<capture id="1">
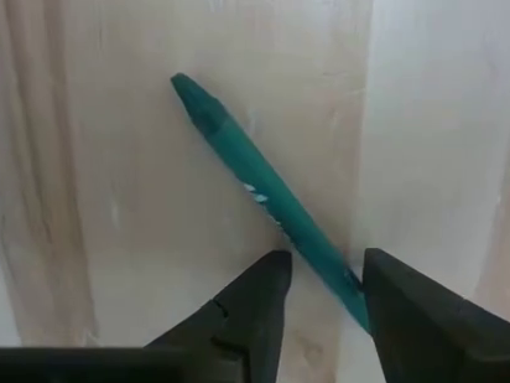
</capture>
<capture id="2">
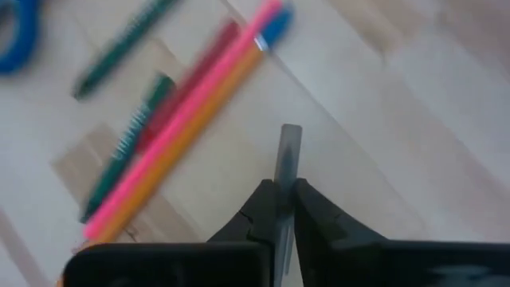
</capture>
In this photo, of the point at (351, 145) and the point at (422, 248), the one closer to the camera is the point at (422, 248).
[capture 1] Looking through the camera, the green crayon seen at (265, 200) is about 0.093 m away.
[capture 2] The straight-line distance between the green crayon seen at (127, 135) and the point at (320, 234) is 0.113 m.
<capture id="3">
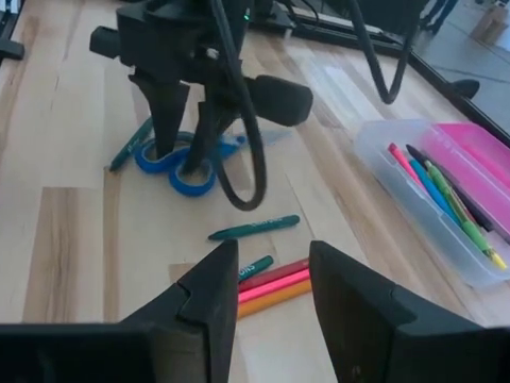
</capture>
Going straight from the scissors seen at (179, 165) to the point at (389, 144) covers 0.285 m.
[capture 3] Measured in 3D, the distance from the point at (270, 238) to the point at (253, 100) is 0.114 m.
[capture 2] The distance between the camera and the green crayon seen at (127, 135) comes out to 0.135 m.
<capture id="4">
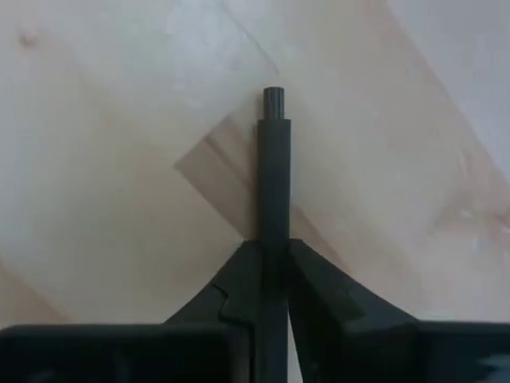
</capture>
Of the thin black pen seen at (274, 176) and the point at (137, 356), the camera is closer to the point at (137, 356).
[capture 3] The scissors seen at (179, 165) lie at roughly 0.305 m from the camera.
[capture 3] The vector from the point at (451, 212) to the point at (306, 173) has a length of 0.161 m.
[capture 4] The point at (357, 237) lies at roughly 0.118 m from the camera.
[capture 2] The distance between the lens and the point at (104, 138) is 0.140 m.
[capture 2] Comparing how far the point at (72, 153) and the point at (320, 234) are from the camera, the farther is the point at (72, 153).
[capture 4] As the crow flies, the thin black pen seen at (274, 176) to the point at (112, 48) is 0.057 m.
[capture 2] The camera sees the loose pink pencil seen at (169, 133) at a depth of 0.132 m.
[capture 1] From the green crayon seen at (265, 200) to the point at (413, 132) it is 0.039 m.
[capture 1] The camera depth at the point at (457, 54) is 0.088 m.
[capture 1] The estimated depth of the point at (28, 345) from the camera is 0.104 m.
